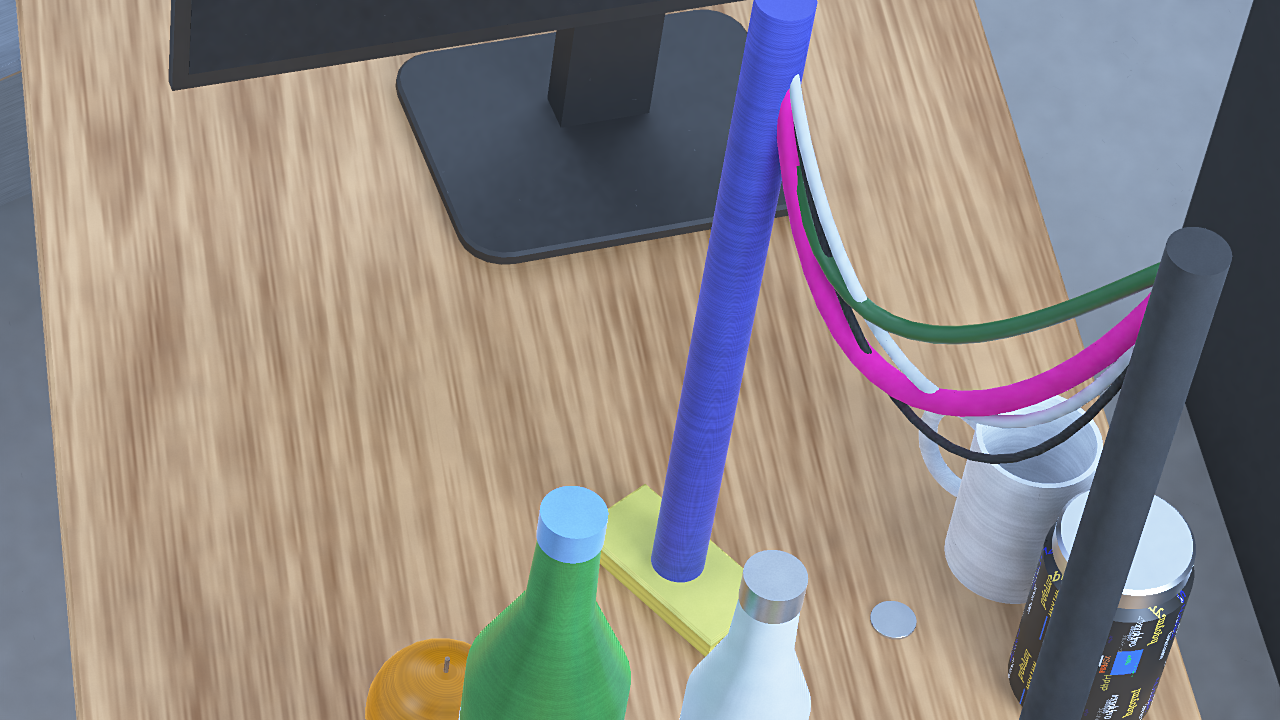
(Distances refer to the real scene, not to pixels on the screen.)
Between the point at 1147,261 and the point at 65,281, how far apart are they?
1.319 meters

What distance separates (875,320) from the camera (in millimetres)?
1828

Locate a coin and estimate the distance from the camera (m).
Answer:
[893,620], 2.074 m

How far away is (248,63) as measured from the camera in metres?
2.141

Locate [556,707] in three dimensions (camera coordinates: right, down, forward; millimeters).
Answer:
(-38, 156, 1761)

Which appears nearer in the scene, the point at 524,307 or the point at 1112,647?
the point at 1112,647

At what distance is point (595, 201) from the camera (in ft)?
7.365

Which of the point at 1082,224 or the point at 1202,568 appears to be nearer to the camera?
the point at 1202,568

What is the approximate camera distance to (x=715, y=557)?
6.798 feet

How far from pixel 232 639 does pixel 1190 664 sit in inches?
45.31

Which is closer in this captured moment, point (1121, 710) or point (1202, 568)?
point (1121, 710)

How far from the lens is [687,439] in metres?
1.977

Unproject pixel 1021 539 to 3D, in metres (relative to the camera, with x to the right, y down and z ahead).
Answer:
(0.200, 0.094, 2.054)

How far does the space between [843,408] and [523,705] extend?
46.1 centimetres

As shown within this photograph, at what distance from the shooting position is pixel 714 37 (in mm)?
2348

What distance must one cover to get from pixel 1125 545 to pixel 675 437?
30.1 centimetres

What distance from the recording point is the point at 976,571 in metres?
2.084

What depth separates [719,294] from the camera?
6.218ft
